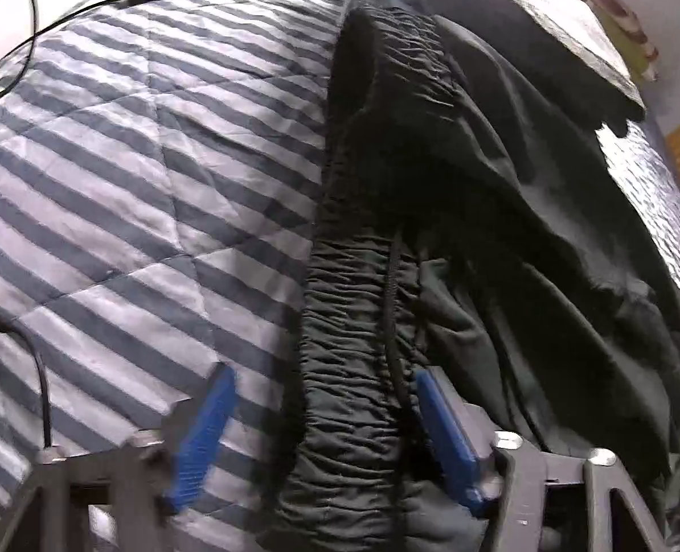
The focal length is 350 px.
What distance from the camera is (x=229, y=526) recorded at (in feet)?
0.377

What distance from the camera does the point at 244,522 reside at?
118 mm

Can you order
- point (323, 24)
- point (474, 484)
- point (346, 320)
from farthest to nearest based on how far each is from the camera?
point (323, 24) > point (346, 320) > point (474, 484)

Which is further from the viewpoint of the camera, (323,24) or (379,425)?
(323,24)

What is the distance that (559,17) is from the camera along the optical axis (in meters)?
0.189

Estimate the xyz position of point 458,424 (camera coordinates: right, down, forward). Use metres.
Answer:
(0.031, 0.038, 0.081)

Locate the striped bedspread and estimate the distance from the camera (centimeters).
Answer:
[109, 161], 14.4 centimeters

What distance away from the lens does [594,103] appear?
0.708ft

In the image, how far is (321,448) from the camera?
0.360ft

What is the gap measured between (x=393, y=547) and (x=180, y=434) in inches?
3.40

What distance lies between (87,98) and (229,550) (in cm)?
24.8

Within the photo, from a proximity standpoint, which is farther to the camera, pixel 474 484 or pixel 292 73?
pixel 292 73

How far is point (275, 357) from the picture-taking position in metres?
0.148

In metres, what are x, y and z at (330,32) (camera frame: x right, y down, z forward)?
(-0.007, -0.202, 0.241)

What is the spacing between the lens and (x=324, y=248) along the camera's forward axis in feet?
0.490

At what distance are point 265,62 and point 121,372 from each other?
0.207m

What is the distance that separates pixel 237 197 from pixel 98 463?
5.30 inches

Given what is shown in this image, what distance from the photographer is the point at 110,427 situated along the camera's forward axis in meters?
0.111

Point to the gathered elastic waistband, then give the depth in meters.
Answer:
(360, 344), 0.131 meters
